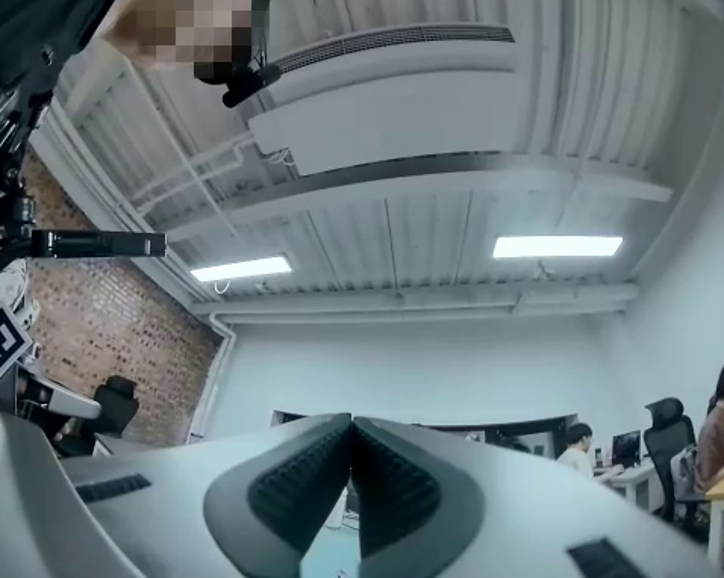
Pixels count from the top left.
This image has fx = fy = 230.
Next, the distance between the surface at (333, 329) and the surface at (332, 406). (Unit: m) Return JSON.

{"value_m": 0.95}

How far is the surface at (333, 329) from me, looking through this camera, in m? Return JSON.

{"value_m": 2.88}

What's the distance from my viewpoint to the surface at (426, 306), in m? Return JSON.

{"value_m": 2.10}

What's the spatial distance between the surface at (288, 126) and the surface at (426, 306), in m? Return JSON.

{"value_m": 1.79}

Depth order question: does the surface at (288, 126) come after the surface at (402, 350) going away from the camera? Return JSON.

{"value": false}

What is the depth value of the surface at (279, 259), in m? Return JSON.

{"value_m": 1.71}

